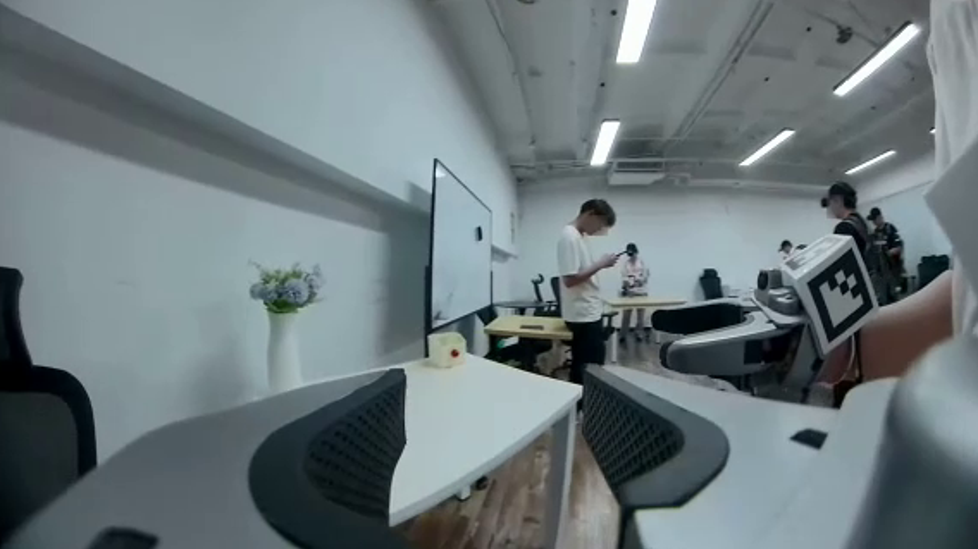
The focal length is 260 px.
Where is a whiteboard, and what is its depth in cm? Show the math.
Pixel: (462, 217)
Endpoints: (460, 181), (460, 317)
Size in the image = 317 - 181 = 136 px
Actual size ≈ 93.0 cm
Depth = focal length · actual size / size in the image = 260 · 93.0 / 136 = 177.8 cm
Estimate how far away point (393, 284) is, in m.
1.48
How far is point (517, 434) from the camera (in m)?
0.49
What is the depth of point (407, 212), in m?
1.60
